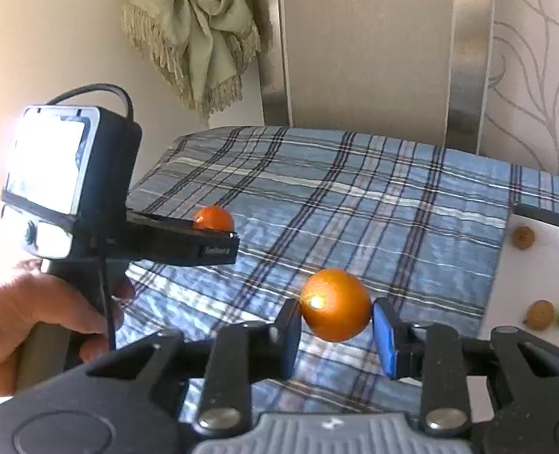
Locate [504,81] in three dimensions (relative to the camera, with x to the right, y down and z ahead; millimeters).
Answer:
(344, -228, 497)

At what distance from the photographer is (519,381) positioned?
0.059 m

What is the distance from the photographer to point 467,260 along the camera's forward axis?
1.105 feet

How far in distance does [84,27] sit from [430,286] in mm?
600

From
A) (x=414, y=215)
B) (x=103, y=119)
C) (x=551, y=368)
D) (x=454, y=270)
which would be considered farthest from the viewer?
(x=414, y=215)

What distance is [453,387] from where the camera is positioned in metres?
0.063

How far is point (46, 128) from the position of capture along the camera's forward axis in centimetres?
17.5

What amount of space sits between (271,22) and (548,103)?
18.66 inches

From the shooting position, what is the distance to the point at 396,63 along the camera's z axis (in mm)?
532

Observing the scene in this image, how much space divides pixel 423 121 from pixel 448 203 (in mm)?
203

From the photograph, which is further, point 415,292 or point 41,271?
point 415,292

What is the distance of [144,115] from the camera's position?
65.8 centimetres

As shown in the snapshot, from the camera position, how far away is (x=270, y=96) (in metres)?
0.673

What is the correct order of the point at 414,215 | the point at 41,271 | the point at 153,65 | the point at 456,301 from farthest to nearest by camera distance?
the point at 153,65, the point at 414,215, the point at 456,301, the point at 41,271

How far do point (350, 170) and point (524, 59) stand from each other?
0.331 m

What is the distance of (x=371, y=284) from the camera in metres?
0.329

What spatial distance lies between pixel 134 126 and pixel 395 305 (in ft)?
0.791

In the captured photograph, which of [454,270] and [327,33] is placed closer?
[454,270]

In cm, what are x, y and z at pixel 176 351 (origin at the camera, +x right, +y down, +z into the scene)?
(-2.4, 2.8, 8.2)

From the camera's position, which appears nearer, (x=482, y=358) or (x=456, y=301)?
(x=482, y=358)

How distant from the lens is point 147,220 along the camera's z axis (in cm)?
21.3

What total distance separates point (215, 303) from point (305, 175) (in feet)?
0.745

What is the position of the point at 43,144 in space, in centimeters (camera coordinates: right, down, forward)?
(-12.8, -4.2, 17.5)
